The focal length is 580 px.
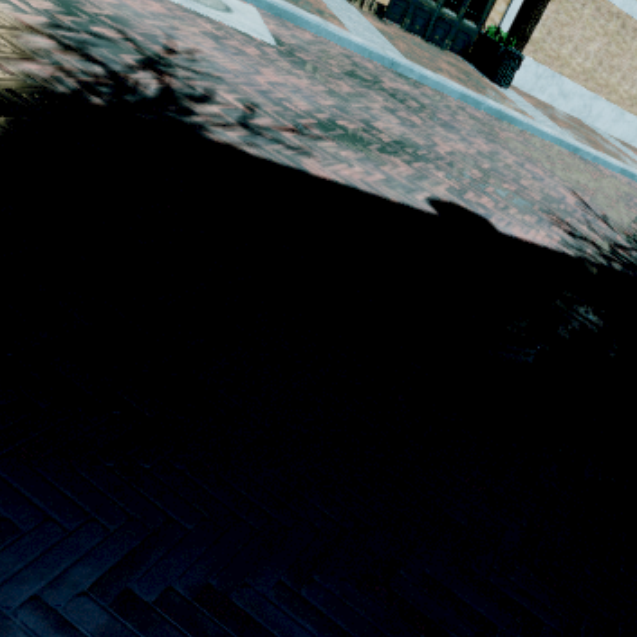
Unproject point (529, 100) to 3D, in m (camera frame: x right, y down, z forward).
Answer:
(6.33, -6.35, 16.99)

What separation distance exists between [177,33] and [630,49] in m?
17.2

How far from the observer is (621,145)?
60.7 ft

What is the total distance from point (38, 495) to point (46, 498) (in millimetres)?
25

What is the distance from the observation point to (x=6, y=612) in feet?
5.19

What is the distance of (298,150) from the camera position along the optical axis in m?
5.46

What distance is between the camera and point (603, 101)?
19180mm

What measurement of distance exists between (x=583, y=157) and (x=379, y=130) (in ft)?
27.2

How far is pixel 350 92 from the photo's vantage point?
27.0 ft

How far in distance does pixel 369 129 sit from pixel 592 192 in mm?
5396

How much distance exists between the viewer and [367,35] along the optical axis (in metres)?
12.4

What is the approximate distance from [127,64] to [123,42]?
0.58m

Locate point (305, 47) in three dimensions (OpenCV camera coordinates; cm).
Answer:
(-9, -409, 938)

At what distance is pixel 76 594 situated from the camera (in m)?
1.67

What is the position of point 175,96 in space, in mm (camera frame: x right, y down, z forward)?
(-1147, -1844, 5283)

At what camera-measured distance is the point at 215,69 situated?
6.43 m

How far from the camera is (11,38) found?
484 centimetres
